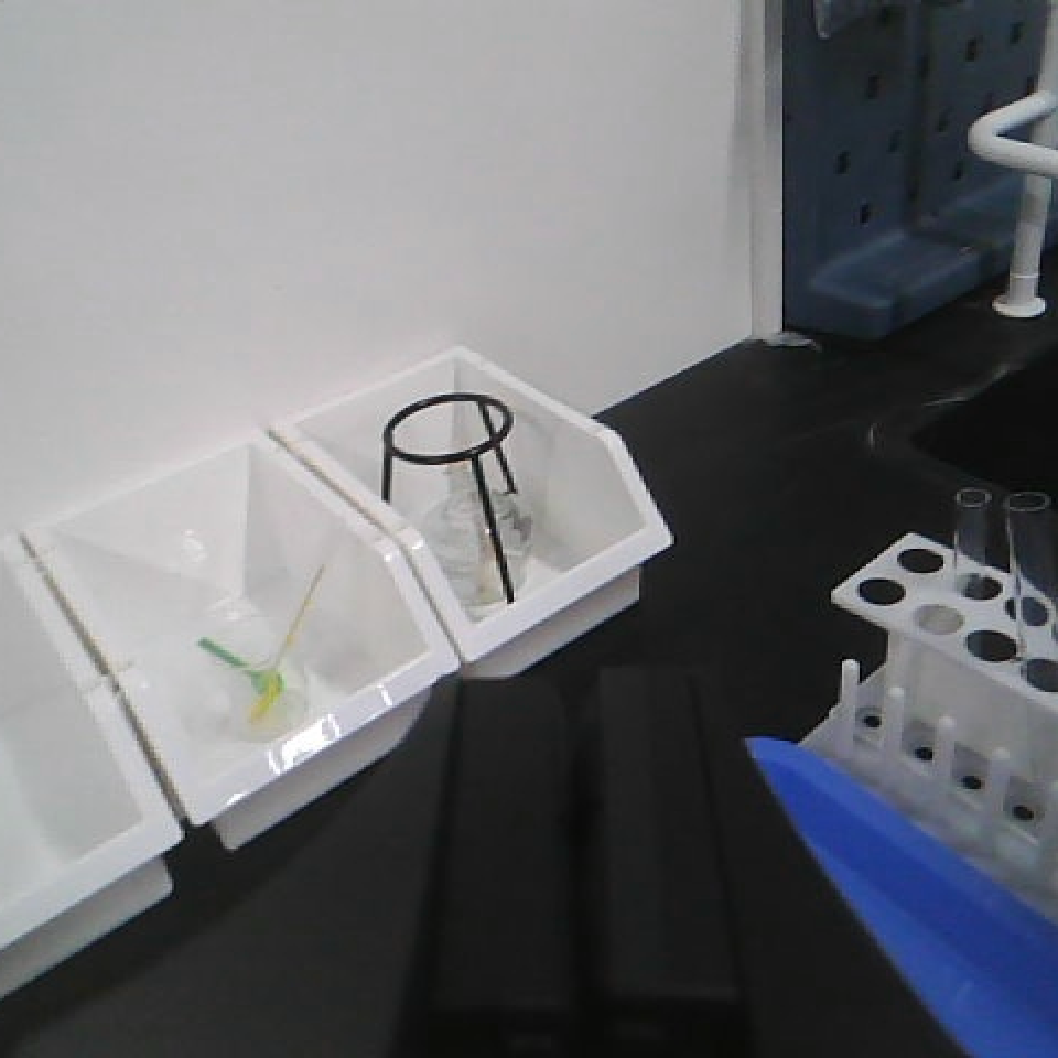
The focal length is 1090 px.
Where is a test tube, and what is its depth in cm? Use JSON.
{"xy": [1028, 508], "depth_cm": 46.7}
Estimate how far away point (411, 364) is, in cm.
80.0
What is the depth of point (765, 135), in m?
0.921
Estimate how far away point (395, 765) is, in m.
0.100
